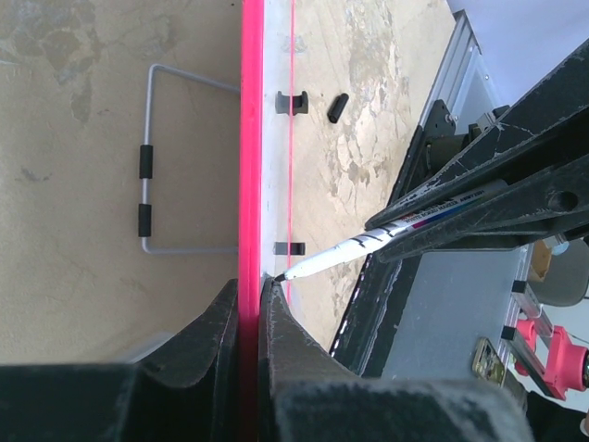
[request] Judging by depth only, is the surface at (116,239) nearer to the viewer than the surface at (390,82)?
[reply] Yes.
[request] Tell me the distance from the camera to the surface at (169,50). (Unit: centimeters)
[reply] 33.1 cm, roughly.
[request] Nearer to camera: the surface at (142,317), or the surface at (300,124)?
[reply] The nearer one is the surface at (142,317).
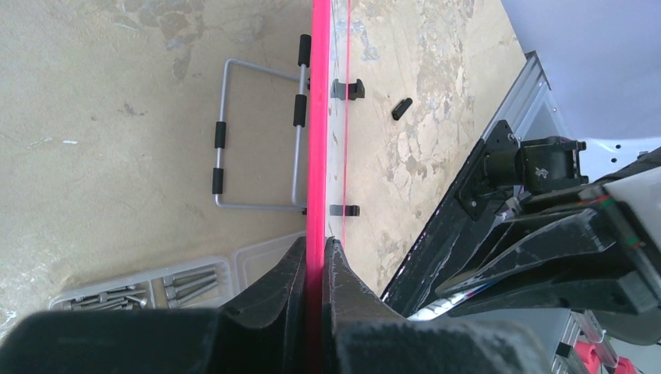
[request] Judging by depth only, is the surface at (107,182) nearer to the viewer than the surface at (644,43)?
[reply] Yes.
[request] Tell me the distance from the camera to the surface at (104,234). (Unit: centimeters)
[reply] 28.9 cm, roughly.
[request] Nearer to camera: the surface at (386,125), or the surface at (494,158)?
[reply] The nearer one is the surface at (386,125).
